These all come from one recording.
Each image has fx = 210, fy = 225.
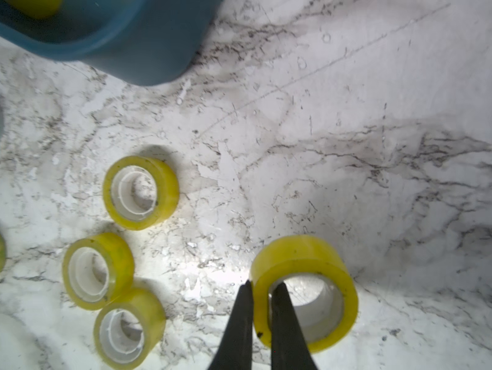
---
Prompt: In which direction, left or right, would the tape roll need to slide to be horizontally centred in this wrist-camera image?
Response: Right

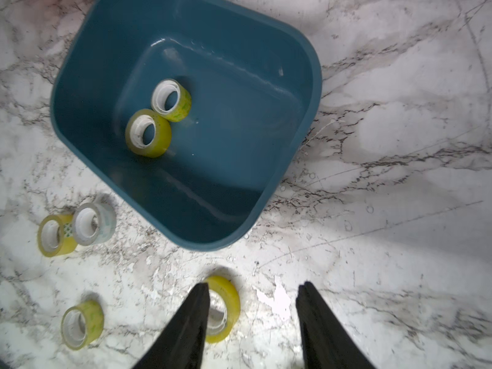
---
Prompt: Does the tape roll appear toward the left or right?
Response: Left

